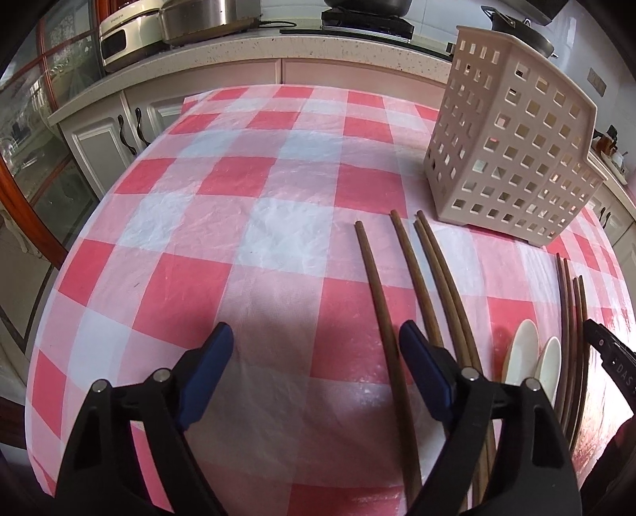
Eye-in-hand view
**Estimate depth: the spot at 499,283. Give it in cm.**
14.5 cm

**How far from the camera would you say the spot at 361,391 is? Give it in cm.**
10.8 cm

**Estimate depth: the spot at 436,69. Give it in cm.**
26.1 cm

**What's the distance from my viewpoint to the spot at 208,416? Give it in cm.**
9.6 cm

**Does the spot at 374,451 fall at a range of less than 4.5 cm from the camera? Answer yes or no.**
no

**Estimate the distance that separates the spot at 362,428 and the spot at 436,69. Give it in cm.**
44.7 cm

